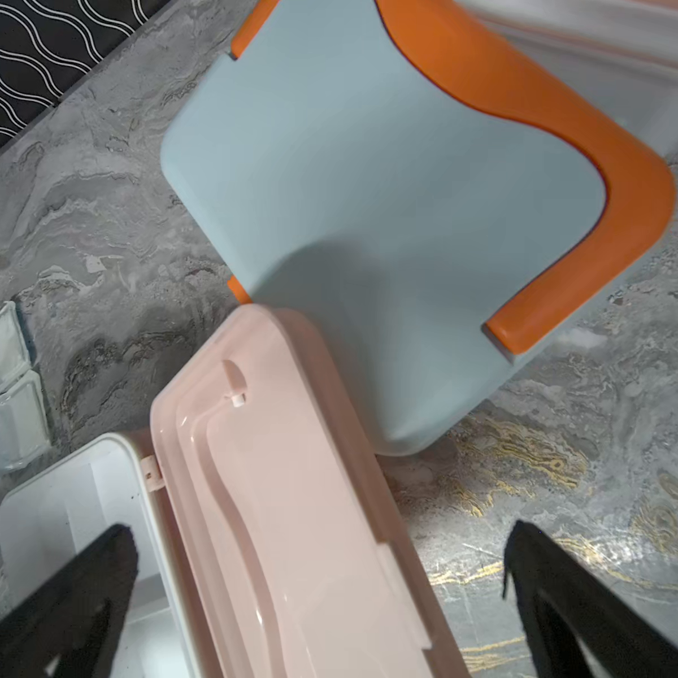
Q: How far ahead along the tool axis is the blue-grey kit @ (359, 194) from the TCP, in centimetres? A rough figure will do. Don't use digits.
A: Twelve centimetres
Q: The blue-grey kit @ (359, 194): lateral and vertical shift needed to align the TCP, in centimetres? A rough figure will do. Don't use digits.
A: One centimetre to the right, then six centimetres up
